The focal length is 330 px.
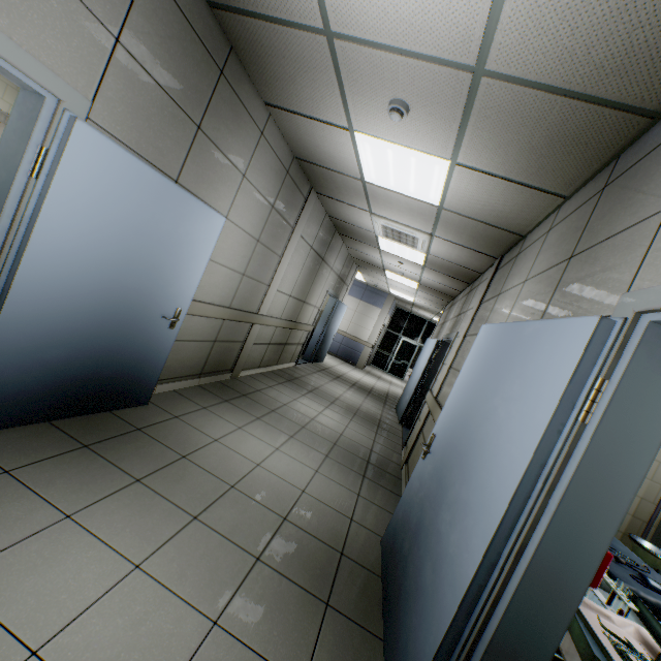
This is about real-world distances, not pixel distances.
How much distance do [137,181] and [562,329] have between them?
2749 millimetres

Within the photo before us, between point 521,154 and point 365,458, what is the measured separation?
382 cm

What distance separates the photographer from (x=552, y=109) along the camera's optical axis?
2.00m

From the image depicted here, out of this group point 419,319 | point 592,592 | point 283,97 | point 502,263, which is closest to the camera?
point 592,592

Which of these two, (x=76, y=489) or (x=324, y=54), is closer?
(x=76, y=489)

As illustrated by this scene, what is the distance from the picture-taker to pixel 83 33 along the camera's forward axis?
182 centimetres

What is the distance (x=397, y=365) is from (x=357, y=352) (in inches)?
139

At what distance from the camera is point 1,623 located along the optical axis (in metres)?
1.29

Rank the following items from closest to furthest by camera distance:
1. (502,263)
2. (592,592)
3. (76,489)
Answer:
(592,592) → (76,489) → (502,263)

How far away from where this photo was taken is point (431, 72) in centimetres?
211

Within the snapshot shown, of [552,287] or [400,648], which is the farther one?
[552,287]

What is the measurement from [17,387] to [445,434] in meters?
2.94

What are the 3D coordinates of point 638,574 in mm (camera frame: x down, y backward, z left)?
(1752, -2371, -2212)

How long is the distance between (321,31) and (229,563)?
11.3 ft

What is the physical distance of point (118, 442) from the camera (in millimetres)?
2629

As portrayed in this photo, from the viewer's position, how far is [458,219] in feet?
13.1

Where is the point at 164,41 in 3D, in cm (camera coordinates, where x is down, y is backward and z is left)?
(-195, -223, 112)

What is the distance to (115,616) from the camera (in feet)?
4.85

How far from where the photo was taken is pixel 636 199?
165cm

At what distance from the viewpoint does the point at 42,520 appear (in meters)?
1.76

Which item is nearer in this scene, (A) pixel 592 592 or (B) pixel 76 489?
(A) pixel 592 592

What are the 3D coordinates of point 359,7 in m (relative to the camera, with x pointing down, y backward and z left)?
(-1.85, -1.89, -0.17)

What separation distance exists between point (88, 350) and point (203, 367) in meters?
1.99
